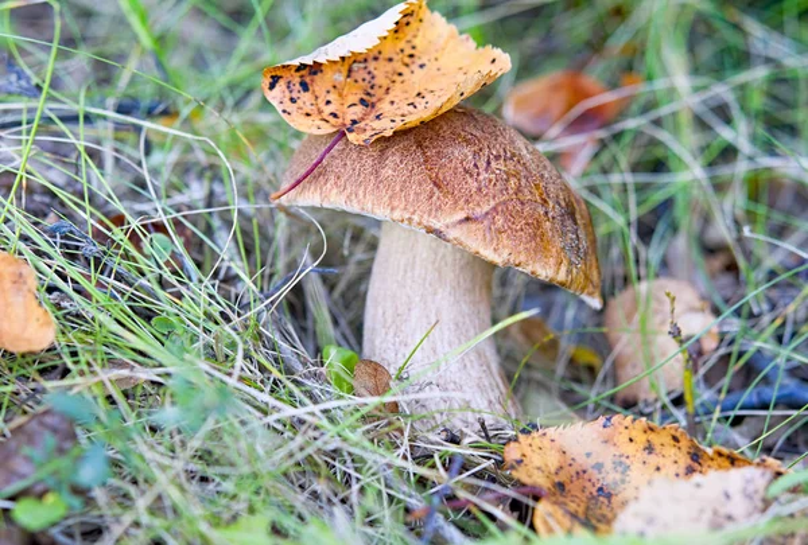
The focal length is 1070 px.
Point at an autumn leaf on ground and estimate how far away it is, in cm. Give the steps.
Location: (606, 468)
Edge pixels: (520, 479), (773, 460)
Size in the image = sqrt((773 - 520)^2 + (479 - 460)^2) = 254 px
True size ≈ 5.8 cm
Distance = focal length * true size / size in the image = 1070 * 5.8 / 254 = 24.4 cm
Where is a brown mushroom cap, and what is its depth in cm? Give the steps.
Location: (461, 194)
Edge pixels: (302, 146), (593, 234)
Size in the image = sqrt((593 - 302)^2 + (234 - 146)^2) = 304 px
True size ≈ 7.4 cm
Distance = focal length * true size / size in the image = 1070 * 7.4 / 304 = 26.0 cm
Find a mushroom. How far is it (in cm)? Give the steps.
Location: (453, 248)
Edge pixels: (428, 124), (490, 425)
Size in the image = sqrt((490 - 428)^2 + (425 - 124)^2) = 307 px
True size ≈ 7.7 cm
Distance = focal length * true size / size in the image = 1070 * 7.7 / 307 = 26.8 cm
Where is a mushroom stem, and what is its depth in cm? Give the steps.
Location: (458, 319)
Edge pixels: (391, 222), (477, 432)
Size in the image = sqrt((477 - 391)^2 + (432 - 222)^2) = 227 px
True size ≈ 6.2 cm
Distance = focal length * true size / size in the image = 1070 * 6.2 / 227 = 29.2 cm
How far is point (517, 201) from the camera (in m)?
0.260
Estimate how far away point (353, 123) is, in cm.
25.8
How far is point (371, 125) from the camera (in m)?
0.256
